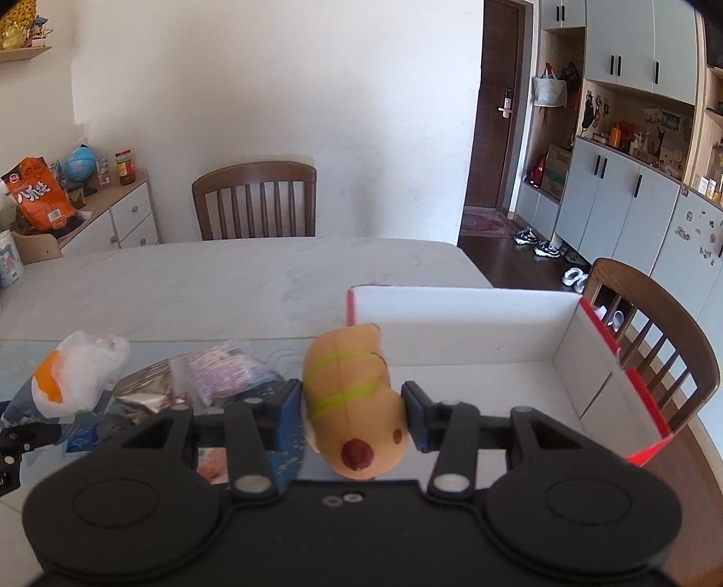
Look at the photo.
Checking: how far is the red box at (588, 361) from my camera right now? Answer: 312 millimetres
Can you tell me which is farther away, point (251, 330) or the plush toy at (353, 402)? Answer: point (251, 330)
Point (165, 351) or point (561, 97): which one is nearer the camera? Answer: point (165, 351)
